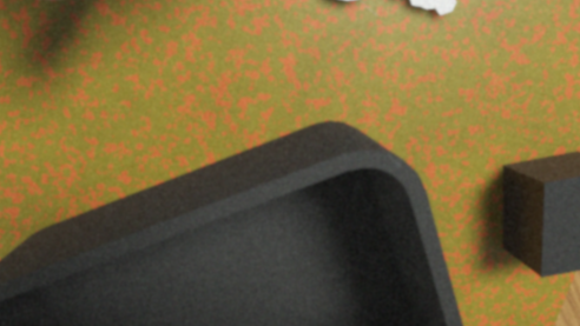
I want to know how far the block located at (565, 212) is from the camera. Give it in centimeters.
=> 13.3 cm
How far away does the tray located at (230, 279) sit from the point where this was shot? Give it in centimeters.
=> 14.8 cm
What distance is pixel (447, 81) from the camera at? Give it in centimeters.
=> 13.9 cm
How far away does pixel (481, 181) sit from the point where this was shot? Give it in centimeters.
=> 15.1 cm
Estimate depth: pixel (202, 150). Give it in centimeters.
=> 13.7 cm
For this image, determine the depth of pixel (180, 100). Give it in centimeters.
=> 13.1 cm
